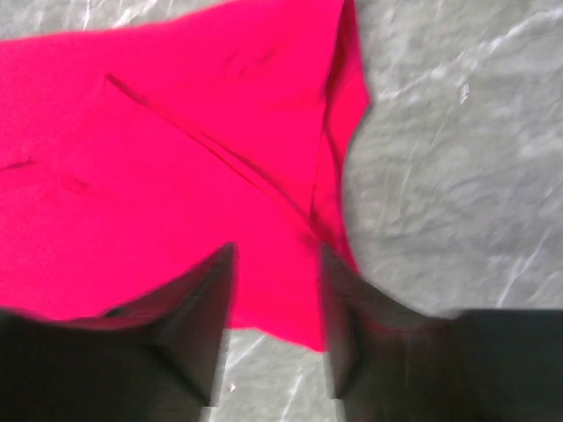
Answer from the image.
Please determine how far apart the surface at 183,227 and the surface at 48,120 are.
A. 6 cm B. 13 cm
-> B.
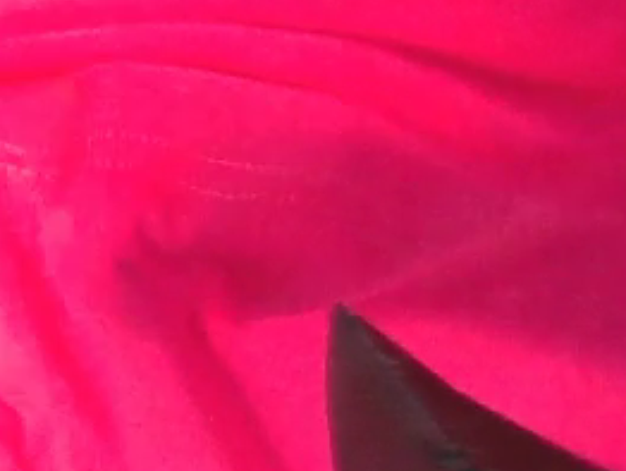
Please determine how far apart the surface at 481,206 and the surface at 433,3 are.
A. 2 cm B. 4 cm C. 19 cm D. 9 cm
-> B.
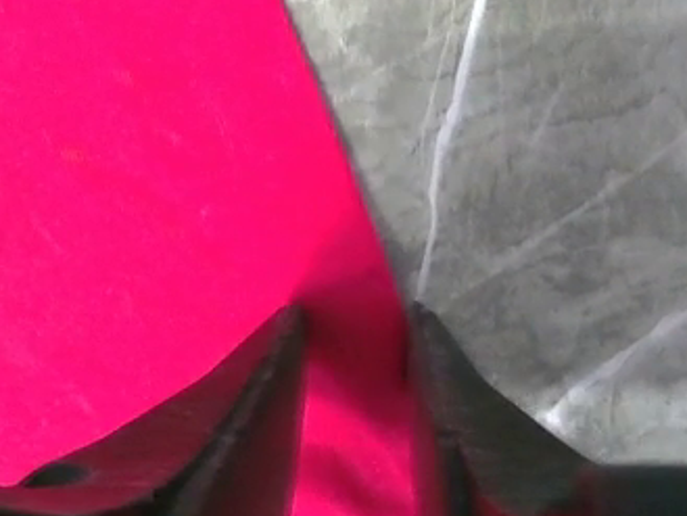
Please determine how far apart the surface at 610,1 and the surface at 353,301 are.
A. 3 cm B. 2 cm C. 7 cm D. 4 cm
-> C.
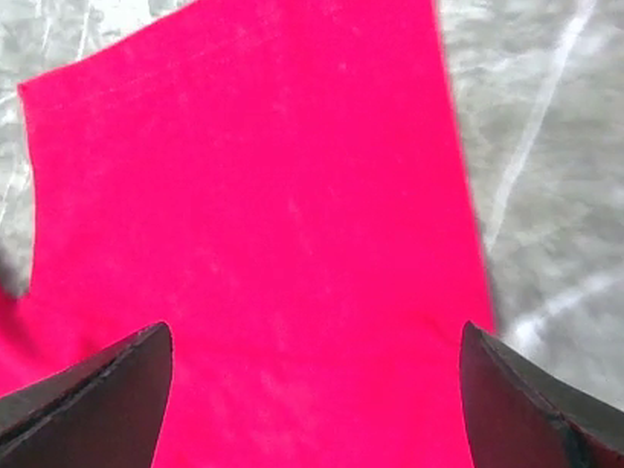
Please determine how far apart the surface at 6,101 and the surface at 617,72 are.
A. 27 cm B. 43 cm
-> A.
